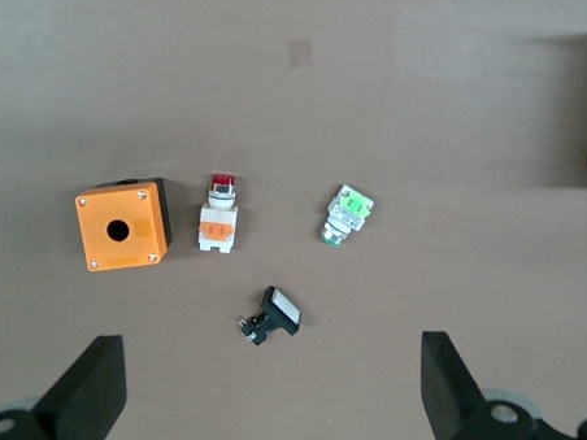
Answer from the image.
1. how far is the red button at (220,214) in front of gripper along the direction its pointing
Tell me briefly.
Approx. 36.5 centimetres.
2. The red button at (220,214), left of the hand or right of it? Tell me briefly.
Left, judging by the image.
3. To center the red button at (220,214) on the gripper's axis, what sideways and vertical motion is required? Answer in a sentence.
Shift 8.3 centimetres left and 3.3 centimetres down.
